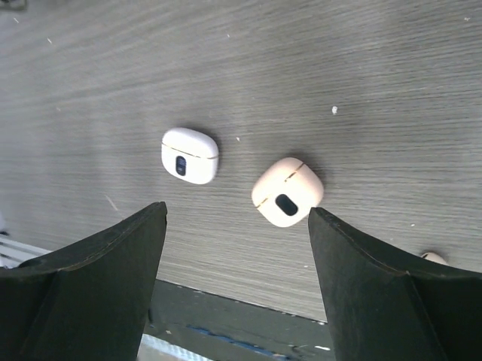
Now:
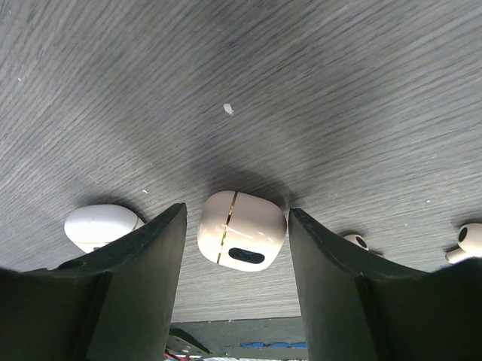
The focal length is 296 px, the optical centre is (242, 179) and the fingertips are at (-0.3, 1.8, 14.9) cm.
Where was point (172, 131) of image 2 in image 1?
[291, 107]
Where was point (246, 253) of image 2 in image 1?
[289, 202]
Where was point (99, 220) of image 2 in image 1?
[198, 138]
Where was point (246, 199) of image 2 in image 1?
[307, 171]
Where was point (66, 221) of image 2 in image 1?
[166, 131]
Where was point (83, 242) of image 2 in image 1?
[176, 149]
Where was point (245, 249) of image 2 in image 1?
[290, 198]
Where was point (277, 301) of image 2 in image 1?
[258, 281]
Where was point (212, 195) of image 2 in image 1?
[285, 158]
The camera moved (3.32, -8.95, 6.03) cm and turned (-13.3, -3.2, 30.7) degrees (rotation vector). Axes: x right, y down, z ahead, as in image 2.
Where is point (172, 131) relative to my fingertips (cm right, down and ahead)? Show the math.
Match in image 1: (291, 107)
Lens distortion: small
With the camera's turn undone = (291, 107) rotated by (13.3, 3.2, -30.7) degrees = (245, 9)
Parallax in y = 9 - 131 = -122 px
Pixels from centre = 9 - 179 = -170 px
Depth = (focal length * move down - pixels from centre * move ahead) / parallax = (296 * (-8.95) - (-170) * 6.03) / (-122) = (-2649.2 - (-1025.1)) / (-122) = -1624.1 / (-122) = 13.3 cm
Right of the camera = (x - centre x) * depth / focal length = (172 - 242) * 13.3 / 296 = -3.1 cm
Down from the camera = (y - centre y) * depth / focal length = (131 - 179) * 13.3 / 296 = -2.2 cm
Offset = (right, down, depth) - fingertips = (-3.1, -2.2, 13.3) - (-0.3, 1.8, 14.9) = (-2.8, -4.0, -1.6) cm
Between the fingers? no
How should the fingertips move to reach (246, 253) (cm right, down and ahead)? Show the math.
Match in image 1: (289, 202)
Lens distortion: small
With the camera's turn undone = (289, 202) rotated by (13.3, 3.2, -30.7) degrees = (293, 103)
Parallax in y = 103 - 253 = -150 px
Pixels from centre = 103 - 179 = -76 px
Depth = (focal length * move down - pixels from centre * move ahead) / parallax = (296 * (-8.95) - (-76) * 6.03) / (-150) = (-2649.2 - (-458.28)) / (-150) = -2190.92 / (-150) = 14.6 cm
Right of the camera = (x - centre x) * depth / focal length = (246 - 242) * 14.6 / 296 = 0.2 cm
Down from the camera = (y - centre y) * depth / focal length = (253 - 179) * 14.6 / 296 = 3.6 cm
Offset = (right, down, depth) - fingertips = (0.2, 3.6, 14.6) - (-0.3, 1.8, 14.9) = (0.5, 1.8, -0.3) cm
Between the fingers? yes
